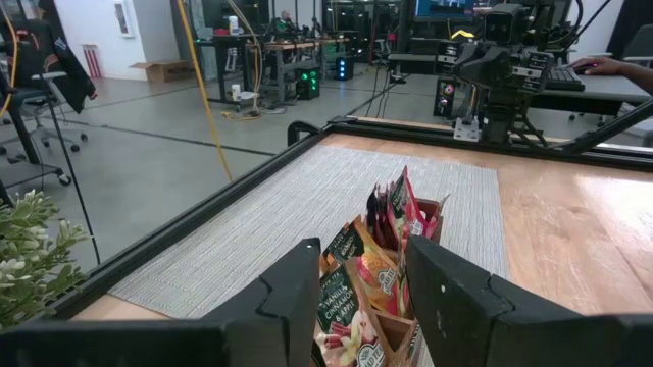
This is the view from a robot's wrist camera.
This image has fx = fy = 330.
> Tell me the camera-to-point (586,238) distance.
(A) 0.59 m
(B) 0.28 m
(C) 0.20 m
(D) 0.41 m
(D) 0.41 m
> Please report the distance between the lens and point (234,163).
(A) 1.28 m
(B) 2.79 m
(B) 2.79 m
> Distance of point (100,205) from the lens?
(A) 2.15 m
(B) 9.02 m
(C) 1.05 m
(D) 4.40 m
(A) 2.15 m
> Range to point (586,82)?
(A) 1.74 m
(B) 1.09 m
(B) 1.09 m
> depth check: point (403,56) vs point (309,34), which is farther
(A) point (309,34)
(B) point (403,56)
(A) point (309,34)
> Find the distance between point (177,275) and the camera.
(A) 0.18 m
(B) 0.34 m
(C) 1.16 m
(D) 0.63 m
(B) 0.34 m
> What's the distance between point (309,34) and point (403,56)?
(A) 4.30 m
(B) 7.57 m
(A) 4.30 m
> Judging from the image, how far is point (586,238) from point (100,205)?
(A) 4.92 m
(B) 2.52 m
(B) 2.52 m
